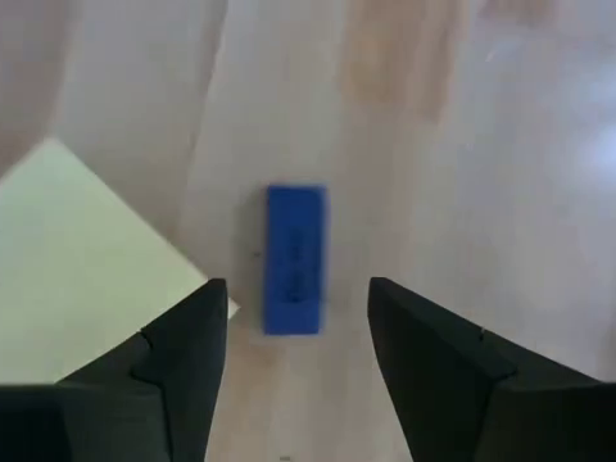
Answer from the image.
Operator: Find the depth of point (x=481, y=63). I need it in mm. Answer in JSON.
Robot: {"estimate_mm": 182}
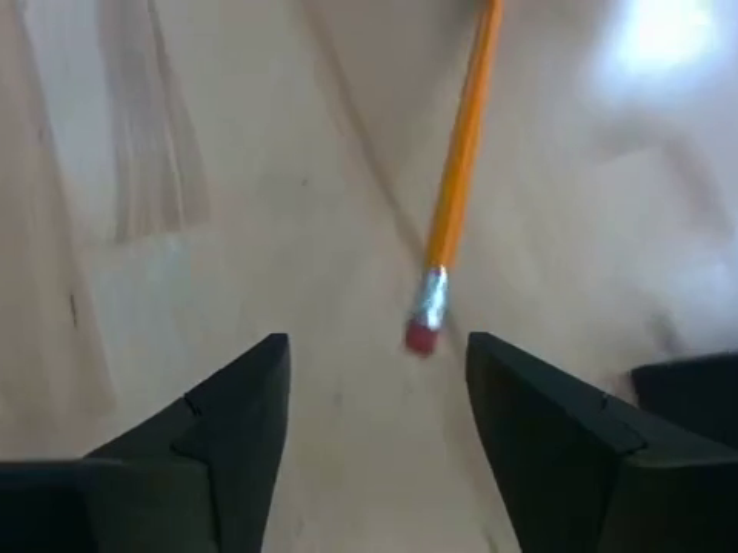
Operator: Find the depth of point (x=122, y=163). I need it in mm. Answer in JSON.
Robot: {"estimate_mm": 161}
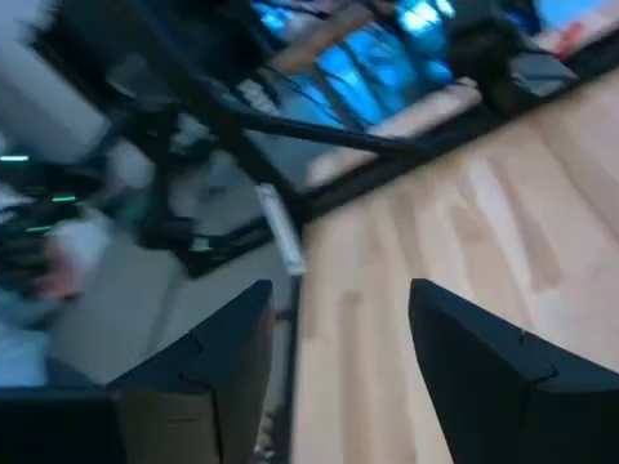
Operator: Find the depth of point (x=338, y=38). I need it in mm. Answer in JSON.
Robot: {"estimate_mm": 1312}
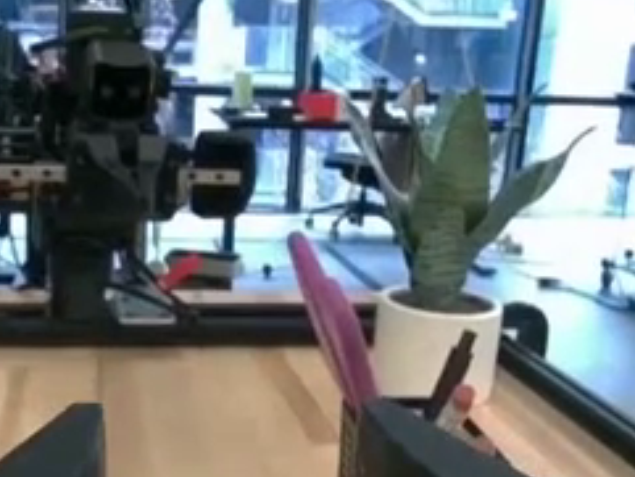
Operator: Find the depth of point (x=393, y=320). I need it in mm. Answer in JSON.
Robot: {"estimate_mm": 676}
